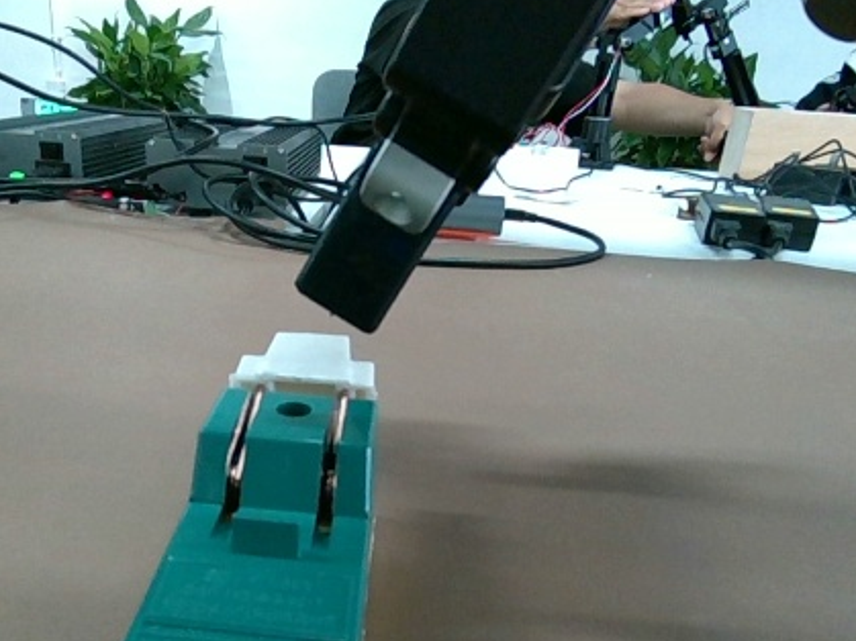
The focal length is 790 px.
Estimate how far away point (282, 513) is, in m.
0.182
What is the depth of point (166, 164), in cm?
59.4
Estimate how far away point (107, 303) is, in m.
0.425
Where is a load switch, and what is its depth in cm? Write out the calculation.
Location: (266, 588)
Edges: (148, 588), (364, 608)
Size in the image = √((364 − 148)² + (608 − 588)²) = 217 px
Real size ≈ 4.3 cm
Distance from the camera = focal length × real size ÷ size in the image = 790 × 4.3 ÷ 217 = 15.7 cm
